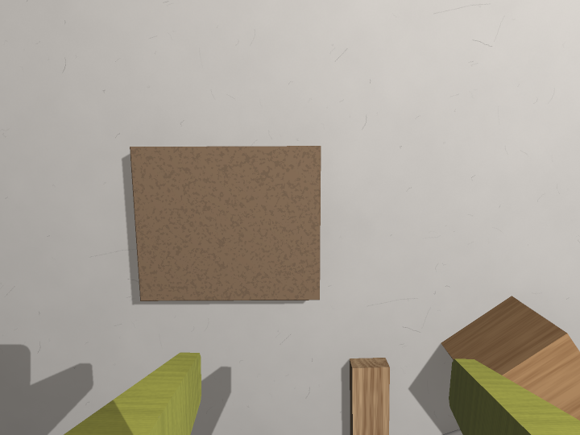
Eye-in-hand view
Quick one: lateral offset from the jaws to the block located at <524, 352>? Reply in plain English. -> About 12.6 centimeters to the right, I think.
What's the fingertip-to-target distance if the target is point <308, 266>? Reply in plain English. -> About 14.9 centimeters from point <308, 266>.
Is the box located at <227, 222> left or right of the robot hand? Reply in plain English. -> From what I can see, left.
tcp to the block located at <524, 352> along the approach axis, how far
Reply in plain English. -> That'd be 11.8 centimeters.
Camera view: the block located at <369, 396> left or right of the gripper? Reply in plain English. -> That's right.
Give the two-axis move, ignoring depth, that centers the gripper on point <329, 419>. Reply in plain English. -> Move the gripper 1.7 centimeters to the right and 13.7 centimeters down.
